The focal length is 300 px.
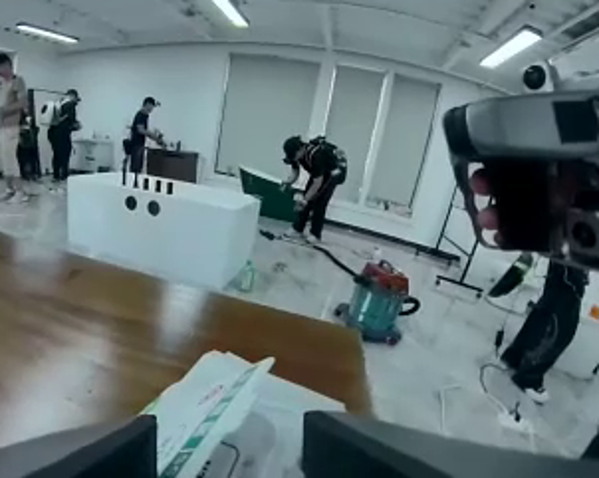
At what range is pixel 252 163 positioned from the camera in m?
4.888

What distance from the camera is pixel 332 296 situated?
2.434 m

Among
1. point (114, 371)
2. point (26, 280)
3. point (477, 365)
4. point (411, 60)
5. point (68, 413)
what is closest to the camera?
point (68, 413)

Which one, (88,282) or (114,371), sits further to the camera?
(88,282)

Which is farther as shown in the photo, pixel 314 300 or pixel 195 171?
pixel 195 171

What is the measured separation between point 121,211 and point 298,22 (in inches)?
140.17

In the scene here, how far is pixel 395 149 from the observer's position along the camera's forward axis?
15.058 ft

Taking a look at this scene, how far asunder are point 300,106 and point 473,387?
14.000 feet

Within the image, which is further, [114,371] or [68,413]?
[114,371]

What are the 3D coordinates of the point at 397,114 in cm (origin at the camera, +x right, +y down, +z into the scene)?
(151.3, -186.0, 445.8)

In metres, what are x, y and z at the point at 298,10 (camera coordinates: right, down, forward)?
(0.123, -2.893, 3.414)

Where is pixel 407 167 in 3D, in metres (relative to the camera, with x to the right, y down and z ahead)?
(1.663, -1.085, 4.631)

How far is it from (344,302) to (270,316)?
209.7 cm

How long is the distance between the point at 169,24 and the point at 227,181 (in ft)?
8.888

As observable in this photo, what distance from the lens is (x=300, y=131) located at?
469.5 cm

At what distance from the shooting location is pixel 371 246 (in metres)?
4.230

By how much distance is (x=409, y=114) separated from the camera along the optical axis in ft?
14.558

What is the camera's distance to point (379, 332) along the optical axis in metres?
1.838

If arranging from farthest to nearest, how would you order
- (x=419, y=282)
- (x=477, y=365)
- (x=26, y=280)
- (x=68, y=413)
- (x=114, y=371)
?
(x=419, y=282) → (x=477, y=365) → (x=26, y=280) → (x=114, y=371) → (x=68, y=413)

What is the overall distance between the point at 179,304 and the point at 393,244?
4.585m

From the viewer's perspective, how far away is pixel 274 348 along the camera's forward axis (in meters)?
0.313

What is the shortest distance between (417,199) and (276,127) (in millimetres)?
2426

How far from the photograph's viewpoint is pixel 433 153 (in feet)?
14.647
